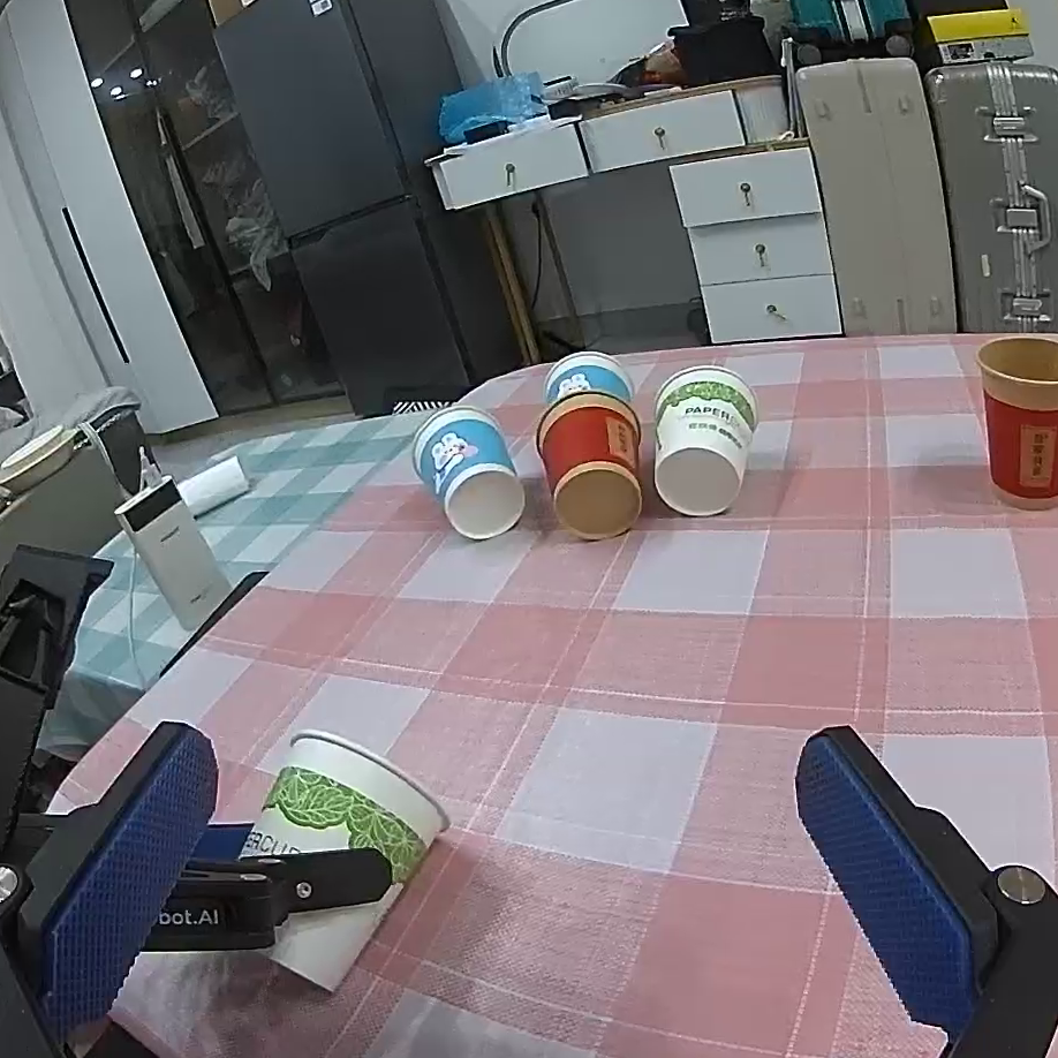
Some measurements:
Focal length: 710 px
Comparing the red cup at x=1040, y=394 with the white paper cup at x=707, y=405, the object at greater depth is the white paper cup.
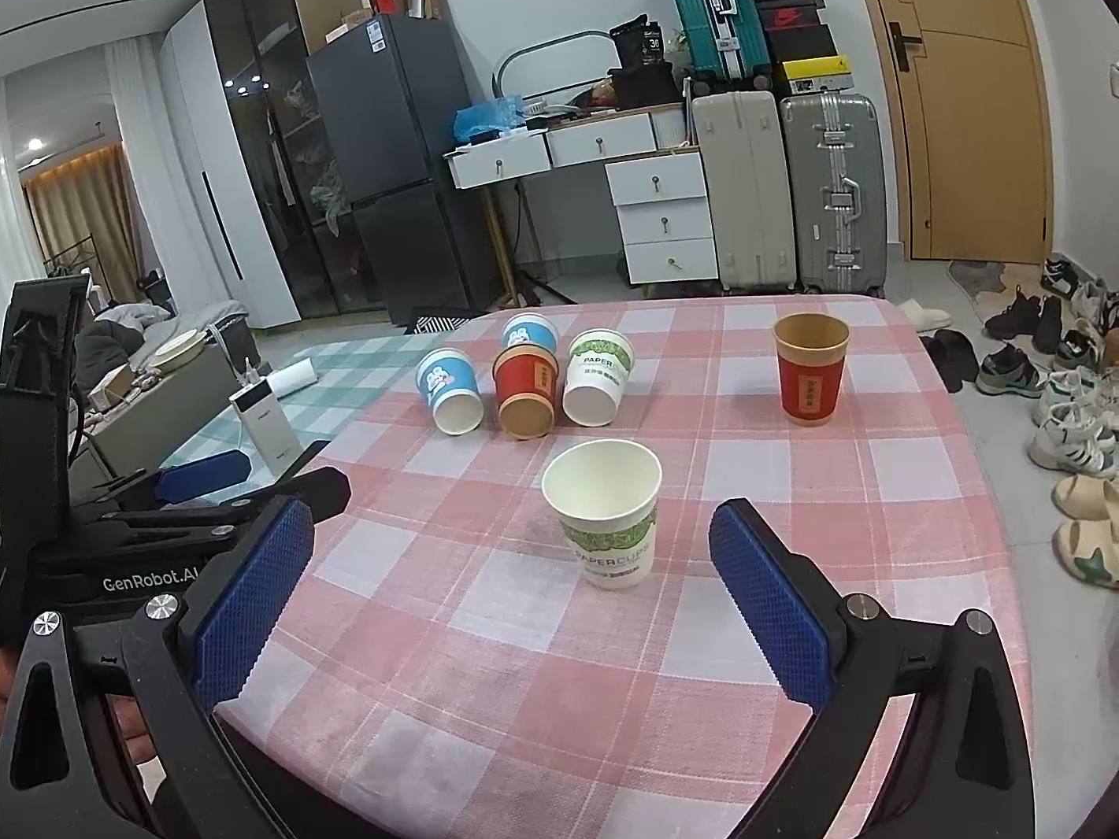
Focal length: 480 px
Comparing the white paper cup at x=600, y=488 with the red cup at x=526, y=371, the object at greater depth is the red cup.
